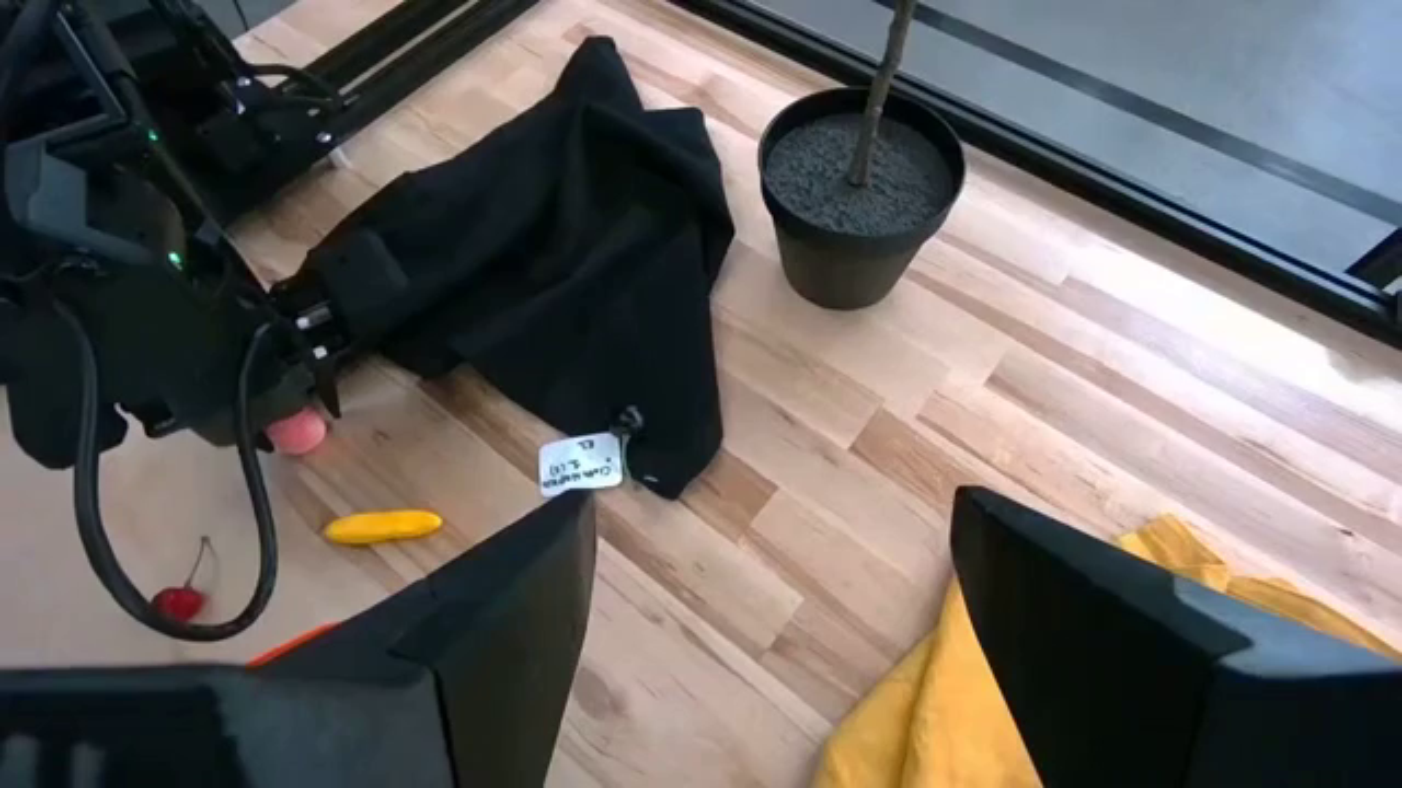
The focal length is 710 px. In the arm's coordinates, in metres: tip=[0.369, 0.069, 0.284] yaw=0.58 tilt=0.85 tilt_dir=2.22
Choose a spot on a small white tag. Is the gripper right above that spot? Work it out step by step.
Small white tag: at (581, 460)
Where the gripper would land: (776, 696)
Offset right in the picture ≈ -0.113 m
Offset up in the picture ≈ 0.134 m
Picture right, in the arm's axes = (cos(yaw), sin(yaw)) = (cos(0.58), sin(0.58)) = (0.836, 0.548)
Picture up, in the arm's axes = (-sin(yaw), cos(yaw)) = (-0.548, 0.836)
Move = offset right × picture right + offset up × picture up = -0.113 × (0.836, 0.548) + 0.134 × (-0.548, 0.836) = (-0.168, 0.050) m
New position = tip + move = (0.369, 0.069) + (-0.168, 0.050) = (0.201, 0.119) m
Length of the move = √((-0.168)² + 0.050²) = 0.175 m
Lined up (within 0.02 m)? 0.175 ≥ 0.02, so no
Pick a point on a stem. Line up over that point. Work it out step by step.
Stem: at (859, 171)
Where the gripper would land: (776, 696)
Offset right in the picture ≈ 0.061 m
Offset up in the picture ≈ 0.279 m
Picture right, in the arm's axes = (cos(yaw), sin(yaw)) = (cos(0.58), sin(0.58)) = (0.836, 0.548)
Picture up, in the arm's axes = (-sin(yaw), cos(yaw)) = (-0.548, 0.836)
Move = offset right × picture right + offset up × picture up = 0.061 × (0.836, 0.548) + 0.279 × (-0.548, 0.836) = (-0.102, 0.267) m
New position = tip + move = (0.369, 0.069) + (-0.102, 0.267) = (0.267, 0.336) m
Length of the move = √((-0.102)² + 0.267²) = 0.286 m
Already lined up (within 0.02 m)? 0.286 ≥ 0.02, so no
